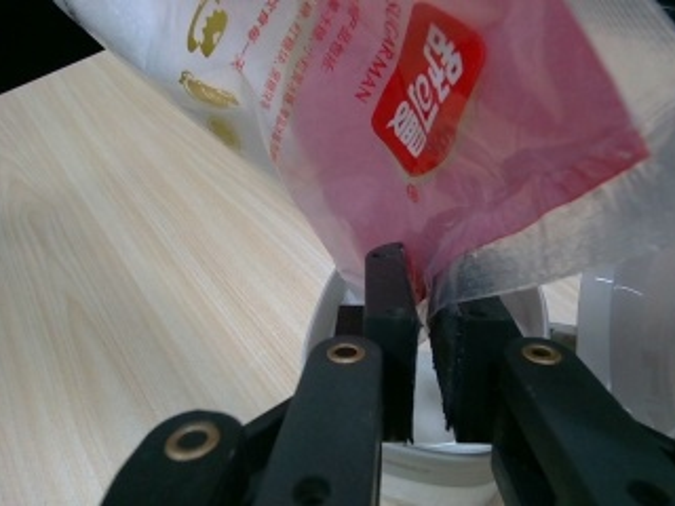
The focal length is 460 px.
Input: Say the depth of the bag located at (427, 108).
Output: That's 8.2cm.
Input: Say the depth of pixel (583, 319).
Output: That's 13.5cm.
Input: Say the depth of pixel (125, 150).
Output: That's 40.3cm.
